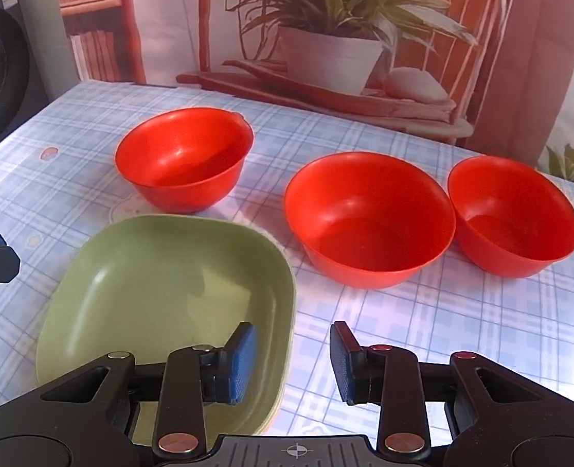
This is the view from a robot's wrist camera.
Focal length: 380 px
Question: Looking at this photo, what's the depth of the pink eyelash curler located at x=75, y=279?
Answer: I can't see the pink eyelash curler here.

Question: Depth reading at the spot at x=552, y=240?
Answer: That's 264 mm.

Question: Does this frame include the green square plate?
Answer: yes

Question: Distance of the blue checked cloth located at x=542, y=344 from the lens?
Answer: Roughly 234 mm.

